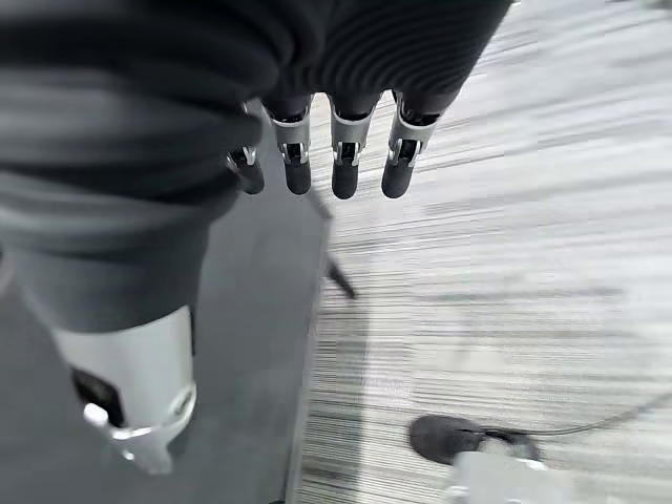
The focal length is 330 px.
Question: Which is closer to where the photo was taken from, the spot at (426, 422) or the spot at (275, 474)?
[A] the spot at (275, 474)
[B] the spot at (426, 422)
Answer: [A] the spot at (275, 474)

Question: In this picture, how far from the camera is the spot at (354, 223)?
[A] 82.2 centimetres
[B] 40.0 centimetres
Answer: [A] 82.2 centimetres

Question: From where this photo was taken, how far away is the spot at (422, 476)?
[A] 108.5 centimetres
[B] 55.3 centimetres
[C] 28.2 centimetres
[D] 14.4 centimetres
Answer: [B] 55.3 centimetres

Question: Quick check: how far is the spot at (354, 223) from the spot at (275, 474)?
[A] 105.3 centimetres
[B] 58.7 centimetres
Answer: [B] 58.7 centimetres

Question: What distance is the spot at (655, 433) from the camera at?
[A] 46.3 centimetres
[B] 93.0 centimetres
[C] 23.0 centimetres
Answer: [A] 46.3 centimetres

